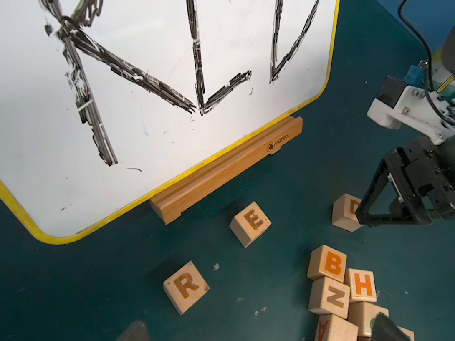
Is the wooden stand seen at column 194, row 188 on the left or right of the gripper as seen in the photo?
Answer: left
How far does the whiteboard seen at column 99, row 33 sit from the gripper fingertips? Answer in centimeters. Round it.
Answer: 17
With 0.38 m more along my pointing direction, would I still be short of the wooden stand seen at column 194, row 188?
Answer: No
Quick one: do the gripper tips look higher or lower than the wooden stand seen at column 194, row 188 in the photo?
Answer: Lower
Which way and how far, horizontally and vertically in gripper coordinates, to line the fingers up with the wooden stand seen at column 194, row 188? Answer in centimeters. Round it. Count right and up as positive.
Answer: [-6, -5]
